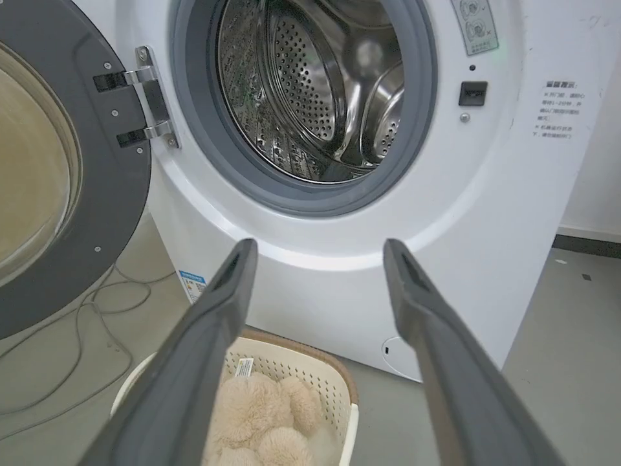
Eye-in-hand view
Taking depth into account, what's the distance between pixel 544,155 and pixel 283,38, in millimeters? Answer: Roughly 618 millimeters in a straight line.
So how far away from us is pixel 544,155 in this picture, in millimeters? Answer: Approximately 275 millimeters.
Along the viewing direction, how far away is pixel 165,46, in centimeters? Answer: I'd estimate 41 centimeters.
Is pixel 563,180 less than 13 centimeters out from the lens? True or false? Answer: false
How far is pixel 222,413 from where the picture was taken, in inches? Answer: Close to 17 inches.
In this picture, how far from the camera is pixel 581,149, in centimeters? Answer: The depth is 26 centimeters.
